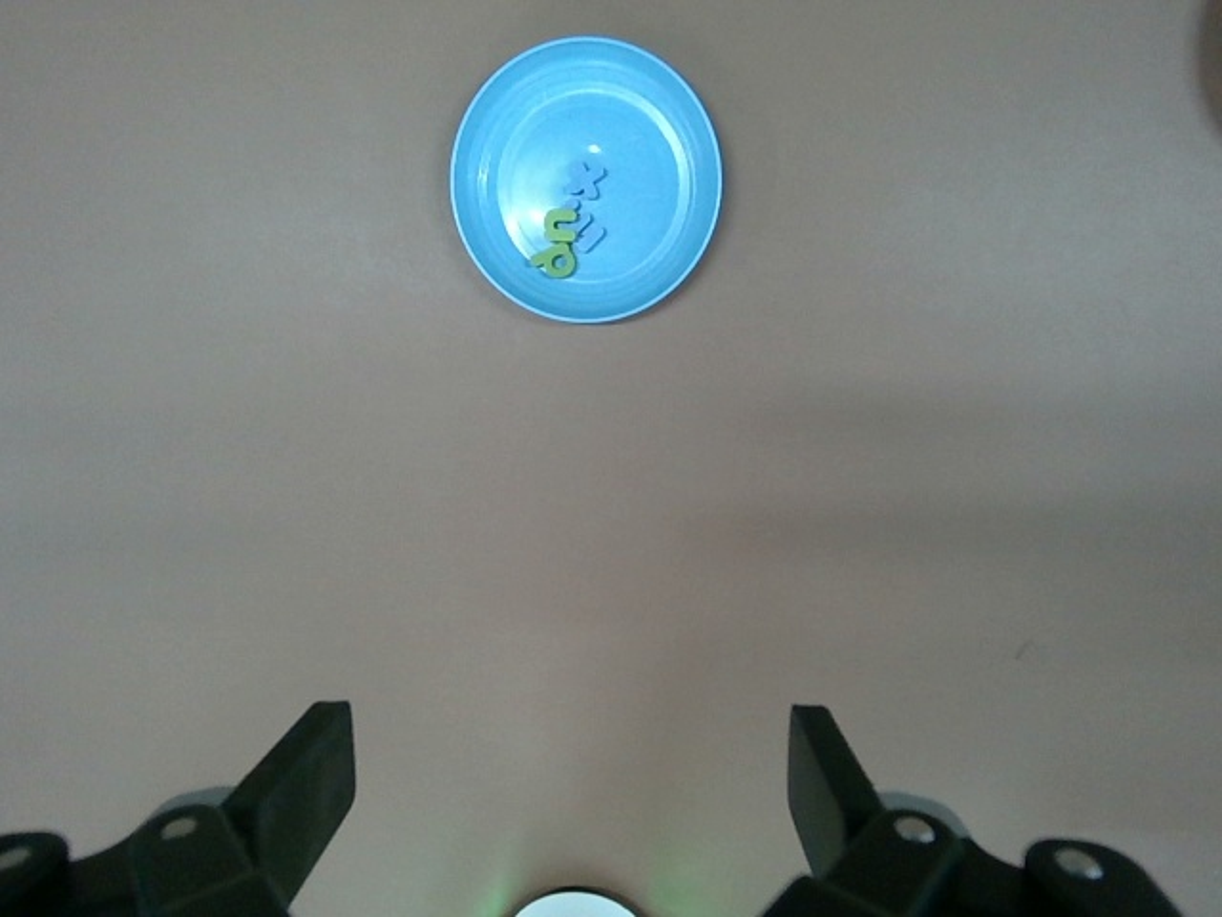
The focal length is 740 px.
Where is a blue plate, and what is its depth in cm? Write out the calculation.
Position in the image: (587, 157)
Opposite edges: (451, 179), (720, 179)
Span in pixels = 720 - 451 = 269 px
Actual span ≈ 19.8 cm
Distance from the camera = focal length · actual span / span in pixels = 740 · 19.8 / 269 = 54.5 cm
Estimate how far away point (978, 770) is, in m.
0.647
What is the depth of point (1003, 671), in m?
0.629
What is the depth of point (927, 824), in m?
0.105
